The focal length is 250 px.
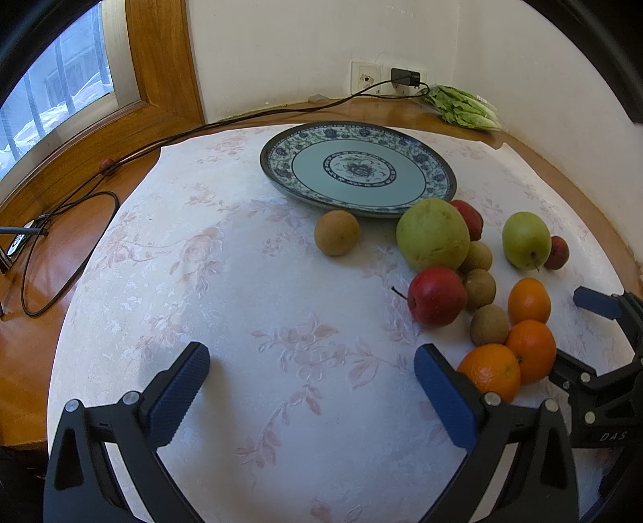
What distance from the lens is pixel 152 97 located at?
26.1cm

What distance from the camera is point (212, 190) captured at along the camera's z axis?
0.649 ft

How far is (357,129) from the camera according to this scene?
0.818ft

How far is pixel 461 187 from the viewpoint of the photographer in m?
0.211

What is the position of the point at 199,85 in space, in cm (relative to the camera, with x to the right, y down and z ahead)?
(-19.7, -32.8, 30.0)

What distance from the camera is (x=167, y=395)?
6.7 centimetres

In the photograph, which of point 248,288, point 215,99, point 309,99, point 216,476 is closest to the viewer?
point 216,476

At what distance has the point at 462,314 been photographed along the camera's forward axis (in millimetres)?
124

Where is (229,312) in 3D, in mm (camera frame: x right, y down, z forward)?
(-44, 20, 125)

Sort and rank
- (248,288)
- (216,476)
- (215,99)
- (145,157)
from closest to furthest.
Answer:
(216,476)
(248,288)
(145,157)
(215,99)

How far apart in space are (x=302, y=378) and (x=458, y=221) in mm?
113

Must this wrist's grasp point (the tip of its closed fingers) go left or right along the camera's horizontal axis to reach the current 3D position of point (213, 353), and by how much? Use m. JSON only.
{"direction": "left", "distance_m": 0.049}

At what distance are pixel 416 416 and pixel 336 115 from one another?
0.434 metres

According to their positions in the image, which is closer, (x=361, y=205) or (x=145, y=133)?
(x=361, y=205)

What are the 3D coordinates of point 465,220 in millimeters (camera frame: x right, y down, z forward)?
(101, -36, 138)

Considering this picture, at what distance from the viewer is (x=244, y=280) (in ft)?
0.452

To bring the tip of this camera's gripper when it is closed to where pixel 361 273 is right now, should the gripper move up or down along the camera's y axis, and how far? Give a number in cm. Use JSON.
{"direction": "up", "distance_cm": 3.5}

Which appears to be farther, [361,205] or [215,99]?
[215,99]

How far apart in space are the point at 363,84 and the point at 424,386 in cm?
60.7

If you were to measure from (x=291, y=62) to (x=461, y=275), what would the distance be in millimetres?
484

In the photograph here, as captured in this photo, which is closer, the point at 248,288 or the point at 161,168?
the point at 248,288

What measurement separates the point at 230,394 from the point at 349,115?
1.434 feet

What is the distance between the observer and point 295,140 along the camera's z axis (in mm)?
232

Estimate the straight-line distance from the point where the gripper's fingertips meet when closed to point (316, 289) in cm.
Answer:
2.7

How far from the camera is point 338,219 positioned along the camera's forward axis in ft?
0.451

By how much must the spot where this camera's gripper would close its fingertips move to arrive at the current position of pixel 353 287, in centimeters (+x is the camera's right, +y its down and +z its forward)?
(2.2, -2.8, 0.5)

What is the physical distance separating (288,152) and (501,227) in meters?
0.215
